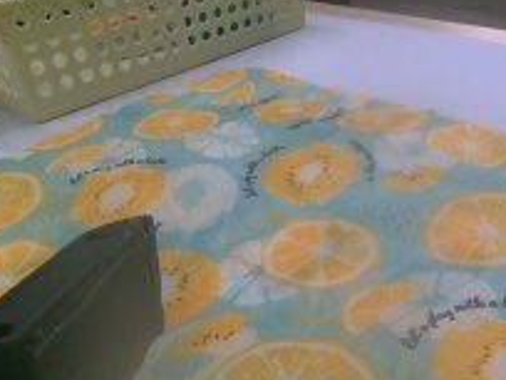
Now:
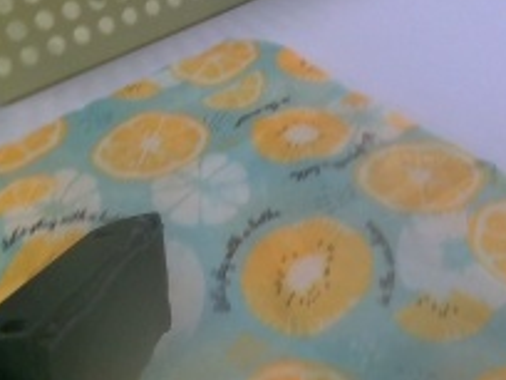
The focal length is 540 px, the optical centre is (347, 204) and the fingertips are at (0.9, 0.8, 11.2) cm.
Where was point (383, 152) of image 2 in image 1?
[353, 114]
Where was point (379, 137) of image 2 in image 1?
[349, 108]
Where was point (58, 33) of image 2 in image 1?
[89, 65]
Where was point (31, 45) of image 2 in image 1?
[68, 73]
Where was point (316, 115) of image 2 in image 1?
[299, 102]
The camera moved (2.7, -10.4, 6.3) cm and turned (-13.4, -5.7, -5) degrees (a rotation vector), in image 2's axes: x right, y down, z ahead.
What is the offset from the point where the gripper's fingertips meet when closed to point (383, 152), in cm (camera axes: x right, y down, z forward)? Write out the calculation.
Same point in image 1: (353, 114)
Lens distortion: small
Without the rotation = (353, 114) rotated by (13.4, 5.7, 5) degrees = (424, -21)
Parallax in y = -21 - 152 = -173 px
Pixels from centre = -21 - 204 = -225 px
Depth = (focal length · move down - pixels from centre · move ahead) / parallax = (540 · (-10.4) - (-225) · 6.3) / (-173) = (-5616 - (-1417.5)) / (-173) = -4198.5 / (-173) = 24.3 cm
Right of the camera = (x - centre x) · depth / focal length = (383 - 347) · 24.3 / 540 = 1.6 cm
Down from the camera = (y - centre y) · depth / focal length = (152 - 204) · 24.3 / 540 = -2.3 cm
Offset = (right, down, depth) - fingertips = (1.6, -2.3, 24.3) - (0.9, 0.8, 11.2) = (0.7, -3.1, 13.1) cm
Between the fingers? no
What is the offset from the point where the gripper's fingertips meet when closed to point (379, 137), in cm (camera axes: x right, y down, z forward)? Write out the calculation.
Same point in image 1: (349, 108)
Lens distortion: small
Without the rotation = (349, 108) rotated by (13.4, 5.7, 5) degrees = (420, -29)
Parallax in y = -29 - 137 = -166 px
Pixels from centre = -29 - 204 = -233 px
Depth = (focal length · move down - pixels from centre · move ahead) / parallax = (540 · (-10.4) - (-233) · 6.3) / (-166) = (-5616 - (-1467.9)) / (-166) = -4148.1 / (-166) = 25.0 cm
Right of the camera = (x - centre x) · depth / focal length = (379 - 347) · 25.0 / 540 = 1.5 cm
Down from the camera = (y - centre y) · depth / focal length = (137 - 204) · 25.0 / 540 = -3.1 cm
Offset = (right, down, depth) - fingertips = (1.5, -3.1, 25.0) - (0.9, 0.8, 11.2) = (0.6, -3.9, 13.8) cm
Between the fingers? no
